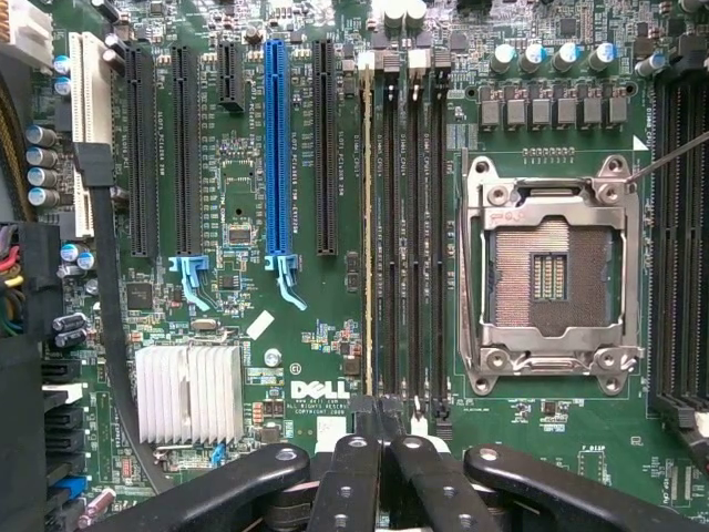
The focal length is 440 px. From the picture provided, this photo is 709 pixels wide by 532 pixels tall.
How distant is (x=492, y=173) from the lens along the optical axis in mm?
188

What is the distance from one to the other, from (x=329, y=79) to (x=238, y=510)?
0.525 ft

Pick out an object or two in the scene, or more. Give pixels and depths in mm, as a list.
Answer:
- processor socket (552, 277): 187 mm
- ram (368, 222): 183 mm

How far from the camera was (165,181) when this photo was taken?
19.7 cm

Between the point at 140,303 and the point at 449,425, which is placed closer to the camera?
the point at 449,425

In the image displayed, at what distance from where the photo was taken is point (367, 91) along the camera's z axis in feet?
0.538

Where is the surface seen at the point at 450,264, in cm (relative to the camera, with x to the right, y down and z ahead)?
(4.2, -0.3, 19.0)

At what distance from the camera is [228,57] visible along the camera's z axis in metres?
0.186

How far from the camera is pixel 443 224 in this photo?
0.188 m

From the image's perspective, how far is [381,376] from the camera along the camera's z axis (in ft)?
0.630

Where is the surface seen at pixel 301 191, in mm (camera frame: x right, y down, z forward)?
(-23, -36, 193)

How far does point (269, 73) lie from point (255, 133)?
1.02 inches

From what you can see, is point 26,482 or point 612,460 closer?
point 26,482

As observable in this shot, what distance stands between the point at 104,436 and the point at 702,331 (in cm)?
27.4

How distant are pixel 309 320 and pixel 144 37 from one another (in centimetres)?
14.8

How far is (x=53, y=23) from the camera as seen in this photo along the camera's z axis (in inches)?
7.73

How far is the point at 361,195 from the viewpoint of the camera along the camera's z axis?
7.46 inches
